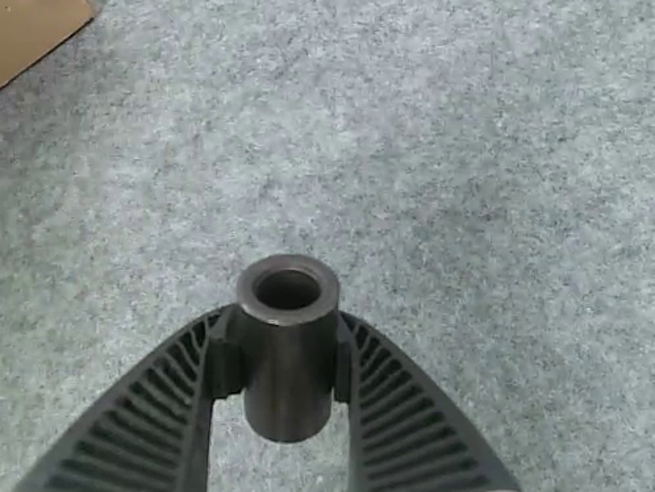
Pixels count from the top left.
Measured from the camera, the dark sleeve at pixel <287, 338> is 113 mm away.
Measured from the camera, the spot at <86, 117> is 326 mm away.
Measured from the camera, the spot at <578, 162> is 288 mm away.
